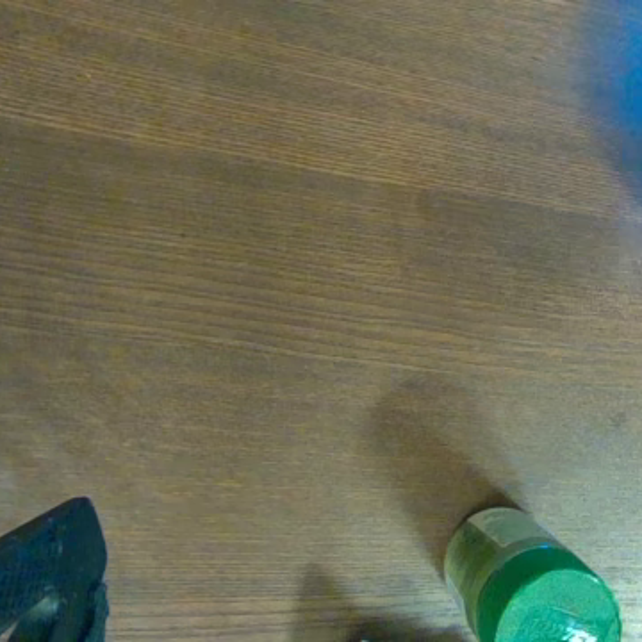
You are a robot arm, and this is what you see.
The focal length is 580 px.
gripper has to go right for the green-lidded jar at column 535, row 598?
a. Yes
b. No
a.
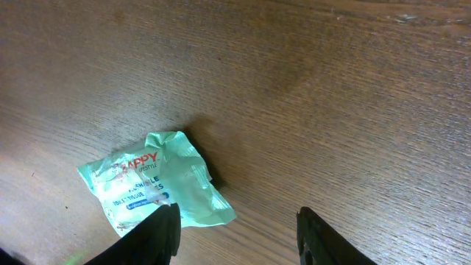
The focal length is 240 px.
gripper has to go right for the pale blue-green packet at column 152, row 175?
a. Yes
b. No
b.
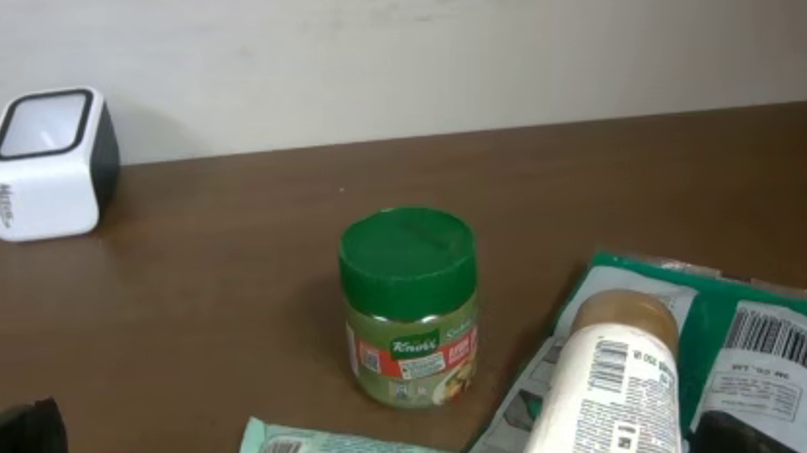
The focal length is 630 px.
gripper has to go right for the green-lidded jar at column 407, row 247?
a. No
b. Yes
b.
